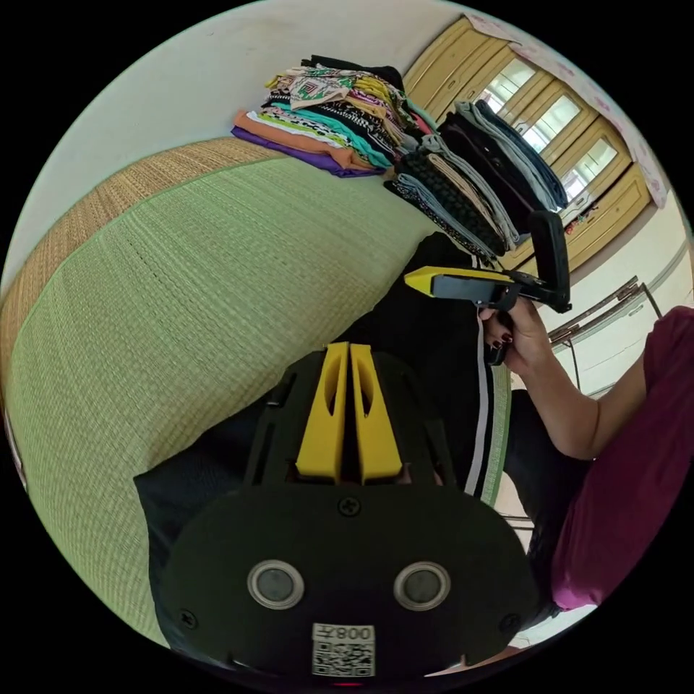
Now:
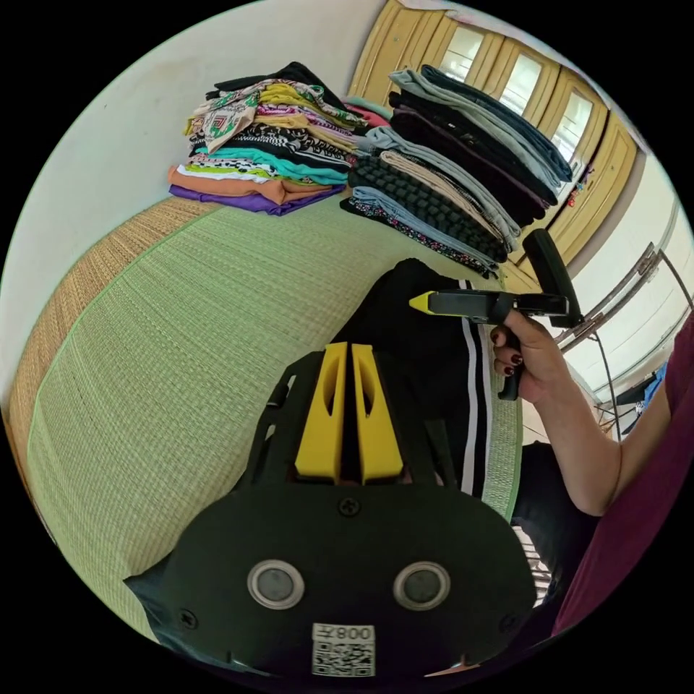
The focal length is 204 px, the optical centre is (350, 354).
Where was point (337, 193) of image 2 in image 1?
[378, 174]
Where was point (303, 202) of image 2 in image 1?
[359, 173]
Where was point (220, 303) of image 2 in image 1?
[312, 220]
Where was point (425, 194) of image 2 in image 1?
[454, 192]
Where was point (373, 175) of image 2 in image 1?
[418, 168]
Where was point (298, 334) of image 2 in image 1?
[373, 255]
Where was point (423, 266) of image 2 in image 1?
[447, 241]
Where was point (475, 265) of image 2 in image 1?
[479, 254]
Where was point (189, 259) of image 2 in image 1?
[274, 185]
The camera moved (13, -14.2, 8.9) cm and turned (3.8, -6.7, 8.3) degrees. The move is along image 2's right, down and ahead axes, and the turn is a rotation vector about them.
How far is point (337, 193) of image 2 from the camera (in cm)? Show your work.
Same point in image 1: (378, 174)
Lens distortion: too large to triangulate
Depth by eye ≈ 57.4 cm
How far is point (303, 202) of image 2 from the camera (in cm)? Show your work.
Same point in image 1: (359, 173)
Lens distortion: too large to triangulate
Depth by eye ≈ 46.0 cm
